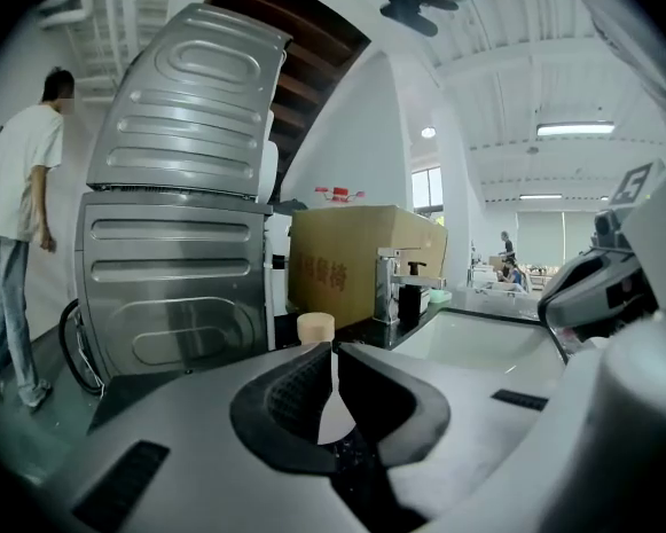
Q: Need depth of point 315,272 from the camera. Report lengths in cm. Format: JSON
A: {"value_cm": 66.9}
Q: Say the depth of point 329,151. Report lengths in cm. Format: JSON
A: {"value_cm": 141.9}
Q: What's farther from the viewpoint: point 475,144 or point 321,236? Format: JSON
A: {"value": "point 475,144"}
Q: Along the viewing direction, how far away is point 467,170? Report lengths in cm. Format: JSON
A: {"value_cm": 131.0}
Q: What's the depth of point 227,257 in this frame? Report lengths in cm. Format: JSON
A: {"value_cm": 42.2}
